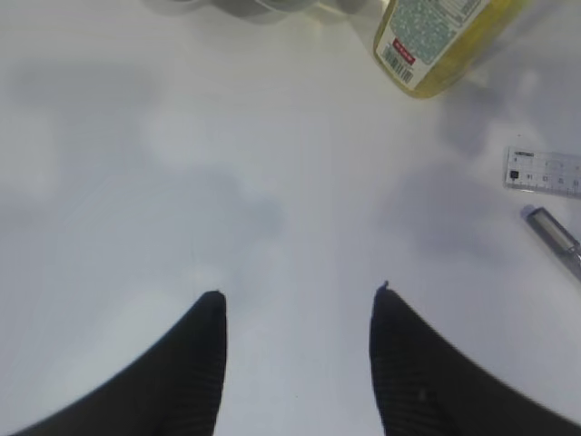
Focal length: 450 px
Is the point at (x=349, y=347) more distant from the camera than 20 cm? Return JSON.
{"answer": true}
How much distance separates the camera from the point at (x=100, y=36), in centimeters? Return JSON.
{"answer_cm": 30.7}
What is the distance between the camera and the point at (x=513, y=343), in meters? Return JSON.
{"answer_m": 0.283}
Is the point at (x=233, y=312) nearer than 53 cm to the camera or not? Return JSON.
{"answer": true}
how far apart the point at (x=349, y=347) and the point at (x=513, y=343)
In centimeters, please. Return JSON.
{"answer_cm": 10.3}
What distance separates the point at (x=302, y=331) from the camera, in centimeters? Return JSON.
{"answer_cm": 28.0}
